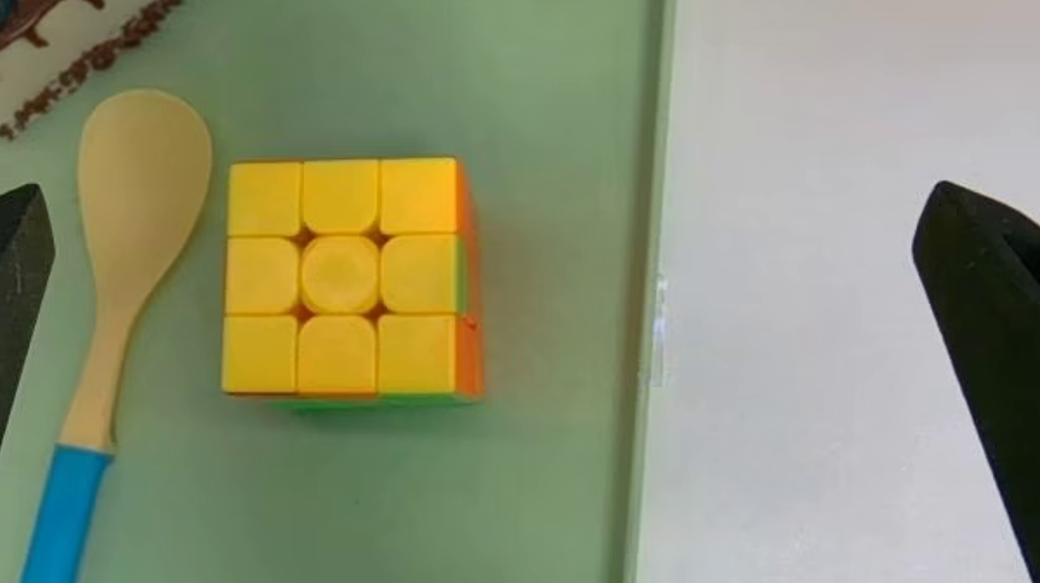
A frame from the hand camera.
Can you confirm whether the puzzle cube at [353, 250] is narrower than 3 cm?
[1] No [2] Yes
1
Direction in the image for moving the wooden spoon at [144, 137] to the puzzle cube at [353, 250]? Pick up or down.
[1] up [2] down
2
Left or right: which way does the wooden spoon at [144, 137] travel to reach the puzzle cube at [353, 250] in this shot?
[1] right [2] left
1
